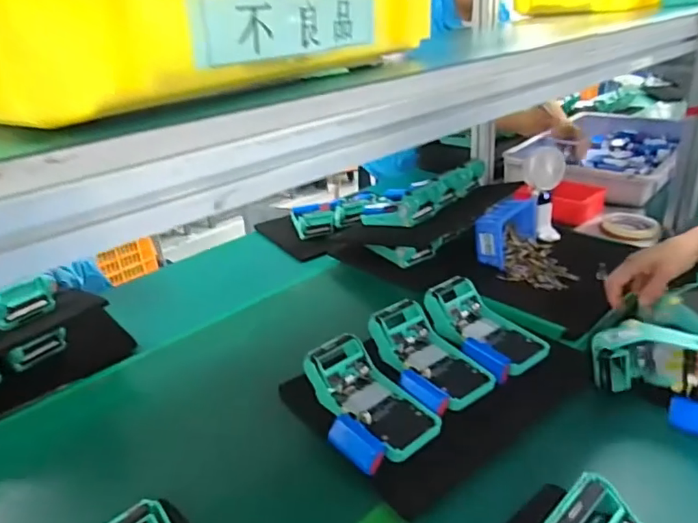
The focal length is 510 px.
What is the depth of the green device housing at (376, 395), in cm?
60.9
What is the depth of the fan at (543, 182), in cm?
100.1
